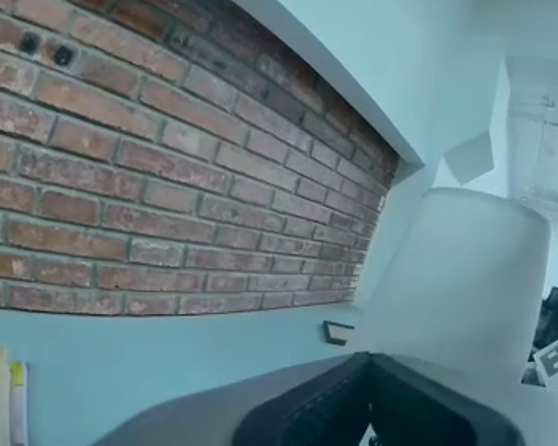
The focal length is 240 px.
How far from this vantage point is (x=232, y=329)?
1.954 ft

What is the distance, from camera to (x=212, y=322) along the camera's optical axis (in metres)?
0.600

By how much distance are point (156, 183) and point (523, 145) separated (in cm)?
404.3

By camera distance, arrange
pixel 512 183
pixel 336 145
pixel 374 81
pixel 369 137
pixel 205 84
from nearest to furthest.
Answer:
pixel 205 84
pixel 374 81
pixel 336 145
pixel 369 137
pixel 512 183

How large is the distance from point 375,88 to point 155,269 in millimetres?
695

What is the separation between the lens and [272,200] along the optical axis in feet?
2.171

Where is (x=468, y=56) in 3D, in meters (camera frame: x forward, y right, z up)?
(0.733, 0.771, 0.795)

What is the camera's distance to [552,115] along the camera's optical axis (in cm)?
138.5

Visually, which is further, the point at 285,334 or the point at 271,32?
the point at 285,334

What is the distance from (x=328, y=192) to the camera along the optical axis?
77.0 centimetres

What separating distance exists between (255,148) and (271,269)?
336mm

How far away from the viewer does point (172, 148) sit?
0.496 metres

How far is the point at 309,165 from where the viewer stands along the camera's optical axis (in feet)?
2.284

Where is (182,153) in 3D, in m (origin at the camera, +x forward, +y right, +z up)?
(0.509, -0.203, 0.141)

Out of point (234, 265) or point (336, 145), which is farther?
point (336, 145)

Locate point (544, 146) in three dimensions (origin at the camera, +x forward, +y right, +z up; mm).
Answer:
(1853, 3415, 1163)

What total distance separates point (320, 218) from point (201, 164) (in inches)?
15.73

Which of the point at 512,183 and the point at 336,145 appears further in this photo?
the point at 512,183

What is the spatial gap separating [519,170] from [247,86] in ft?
15.347

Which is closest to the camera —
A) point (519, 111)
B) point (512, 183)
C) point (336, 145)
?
point (336, 145)

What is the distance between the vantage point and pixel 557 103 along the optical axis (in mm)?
1235

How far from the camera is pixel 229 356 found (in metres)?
0.490

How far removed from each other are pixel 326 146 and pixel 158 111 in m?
0.456
